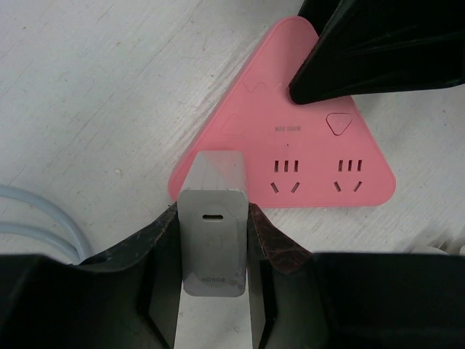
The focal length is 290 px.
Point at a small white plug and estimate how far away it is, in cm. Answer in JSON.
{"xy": [212, 199], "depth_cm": 11.4}
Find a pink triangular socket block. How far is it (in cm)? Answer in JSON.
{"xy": [314, 155], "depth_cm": 17.8}
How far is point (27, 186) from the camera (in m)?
0.21
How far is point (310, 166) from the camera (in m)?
0.18
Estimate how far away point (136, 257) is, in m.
0.08
